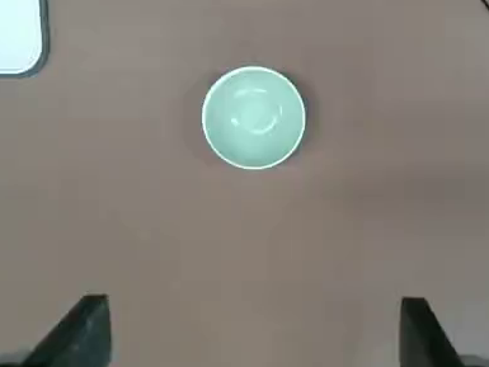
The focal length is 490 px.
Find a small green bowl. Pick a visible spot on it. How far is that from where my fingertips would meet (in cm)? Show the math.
Where the fingertips would meet: pixel (258, 305), depth ≈ 15.6 cm
Small green bowl: pixel (255, 118), depth ≈ 62.1 cm
Ahead = object depth − fingertip depth = 62.1 − 15.6 = 46.5 cm
Right of the fingertips ≈ -2.7 cm
Down from the fingertips ≈ -8.4 cm
Straight-line distance = √(ahead² + right² + down²) = √(46.5² + (-2.7)² + (-8.4)²) = 47.3 cm
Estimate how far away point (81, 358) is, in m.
0.121
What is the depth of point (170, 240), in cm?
65.4
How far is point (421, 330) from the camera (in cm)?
11.8
